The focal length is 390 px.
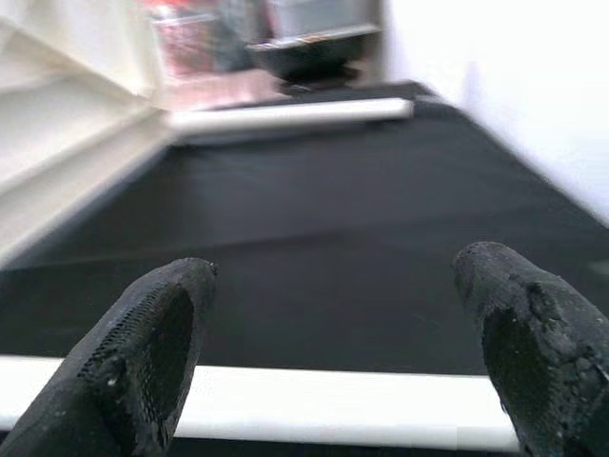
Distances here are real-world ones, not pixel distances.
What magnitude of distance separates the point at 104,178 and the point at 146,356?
0.472 meters

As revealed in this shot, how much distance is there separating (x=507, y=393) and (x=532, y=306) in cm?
2.1

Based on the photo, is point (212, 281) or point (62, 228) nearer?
point (212, 281)

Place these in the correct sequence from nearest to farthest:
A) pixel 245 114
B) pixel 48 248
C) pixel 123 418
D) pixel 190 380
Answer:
pixel 123 418 < pixel 190 380 < pixel 48 248 < pixel 245 114

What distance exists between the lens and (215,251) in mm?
336

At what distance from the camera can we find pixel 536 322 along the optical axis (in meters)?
0.066

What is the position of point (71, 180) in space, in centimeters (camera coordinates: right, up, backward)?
(-26.4, 5.0, -43.6)

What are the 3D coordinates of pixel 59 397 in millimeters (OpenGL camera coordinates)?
(-36, -25, -56)

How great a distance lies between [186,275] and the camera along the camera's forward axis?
0.083 m

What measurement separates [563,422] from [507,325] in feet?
0.058

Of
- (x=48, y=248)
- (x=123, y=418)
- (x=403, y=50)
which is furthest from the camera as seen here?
(x=403, y=50)

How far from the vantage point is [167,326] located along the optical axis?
7.2cm

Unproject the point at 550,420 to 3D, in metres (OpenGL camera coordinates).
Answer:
(0.041, -0.033, -0.065)

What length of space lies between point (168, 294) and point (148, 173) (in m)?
0.500

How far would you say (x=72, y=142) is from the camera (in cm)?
43.4

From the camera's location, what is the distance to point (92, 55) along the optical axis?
44.4 cm

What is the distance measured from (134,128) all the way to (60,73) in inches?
4.86

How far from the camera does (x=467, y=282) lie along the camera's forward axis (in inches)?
3.63

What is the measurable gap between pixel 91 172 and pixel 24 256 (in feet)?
0.423

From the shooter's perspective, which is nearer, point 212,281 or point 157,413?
point 157,413

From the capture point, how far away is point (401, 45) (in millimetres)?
874

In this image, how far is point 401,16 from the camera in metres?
0.862

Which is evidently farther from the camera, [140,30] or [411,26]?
[411,26]
